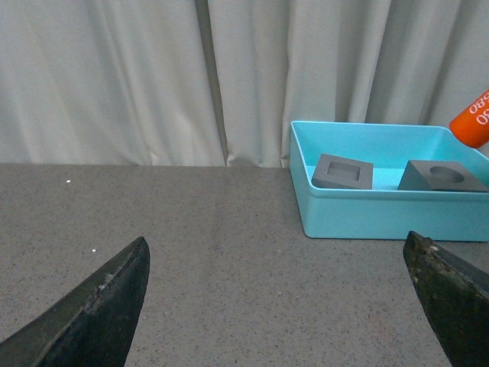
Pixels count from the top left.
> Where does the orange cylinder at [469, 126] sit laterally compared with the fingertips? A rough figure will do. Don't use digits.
twenty-four centimetres to the right
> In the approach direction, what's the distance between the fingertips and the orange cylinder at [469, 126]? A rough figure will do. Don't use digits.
twenty-five centimetres
